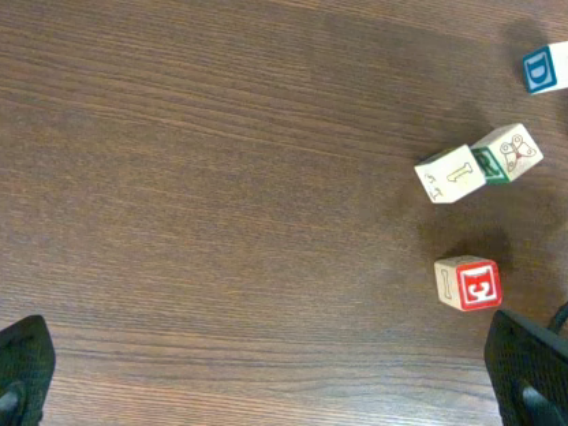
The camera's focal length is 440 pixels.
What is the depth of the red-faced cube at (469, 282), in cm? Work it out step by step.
Physical size ≈ 4.2 cm
Edge pixels: (437, 288), (499, 277)
Apparent size = √((499 - 437)² + (288 - 277)²) = 63 px
Distance from the camera = focal length · physical size / apparent size = 440 · 4.2 / 63 = 29.3 cm
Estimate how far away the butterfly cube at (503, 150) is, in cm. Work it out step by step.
Physical size ≈ 3.4 cm
Edge pixels: (492, 133), (520, 175)
Apparent size = √((520 - 492)² + (175 - 133)²) = 50 px
Distance from the camera = focal length · physical size / apparent size = 440 · 3.4 / 50 = 29.9 cm
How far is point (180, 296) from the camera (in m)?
0.306
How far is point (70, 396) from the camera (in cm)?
29.5
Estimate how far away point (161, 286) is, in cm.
30.5
